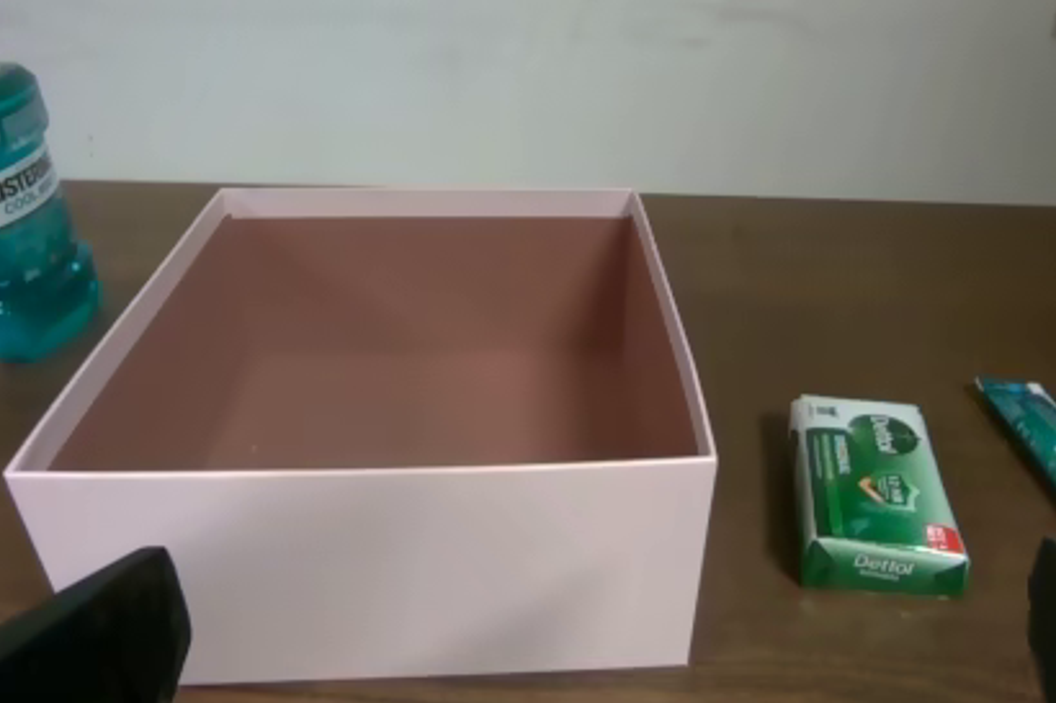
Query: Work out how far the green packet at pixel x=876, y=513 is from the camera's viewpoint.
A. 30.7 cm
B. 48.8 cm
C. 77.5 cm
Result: A
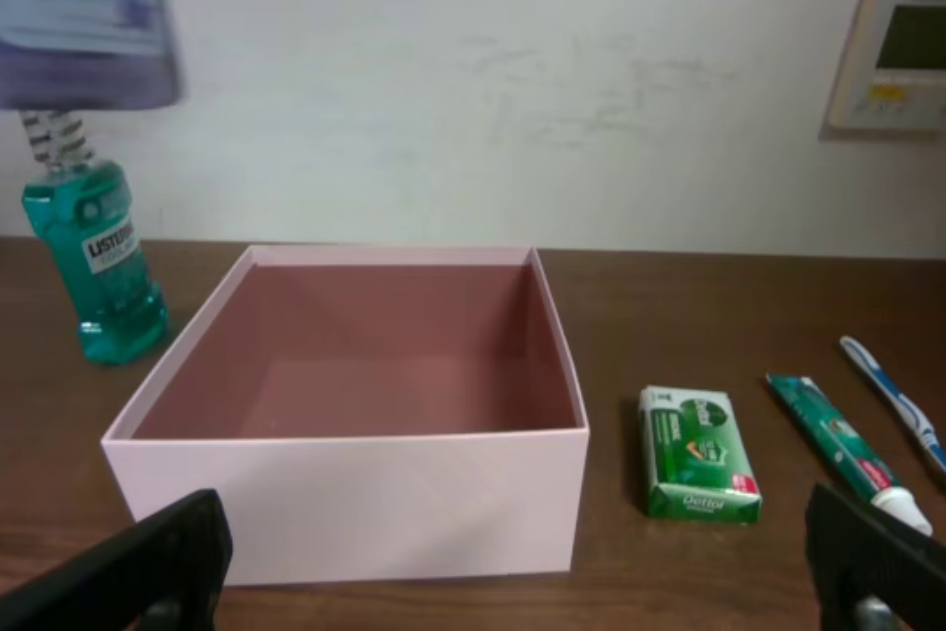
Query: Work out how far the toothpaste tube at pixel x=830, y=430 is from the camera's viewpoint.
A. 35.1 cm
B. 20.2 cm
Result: A
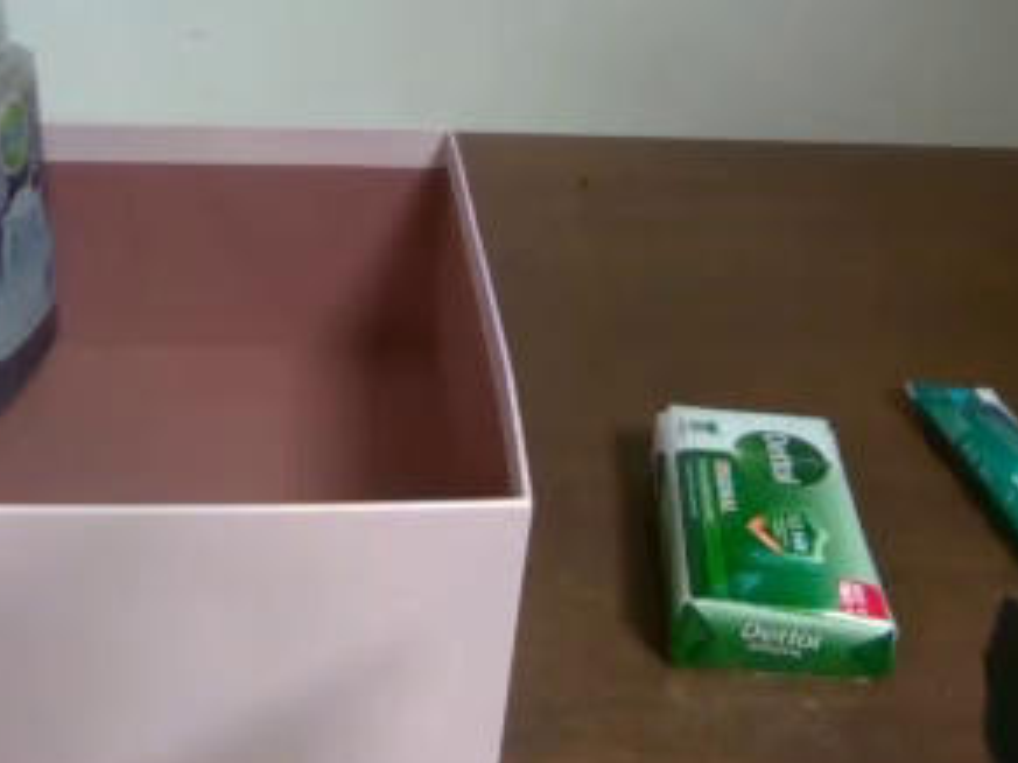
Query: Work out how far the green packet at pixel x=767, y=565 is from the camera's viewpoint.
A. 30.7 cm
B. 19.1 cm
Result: A
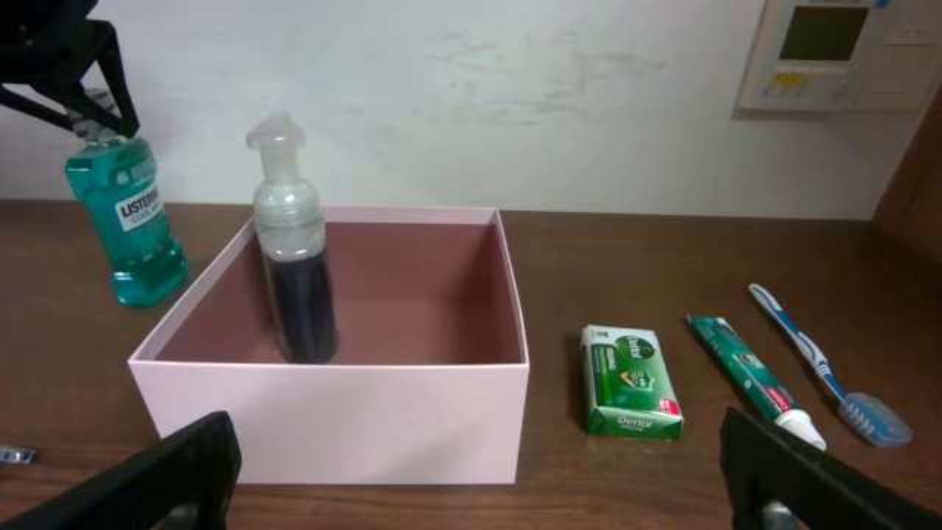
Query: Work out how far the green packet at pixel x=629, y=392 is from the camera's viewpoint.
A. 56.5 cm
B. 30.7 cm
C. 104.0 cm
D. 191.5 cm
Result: B
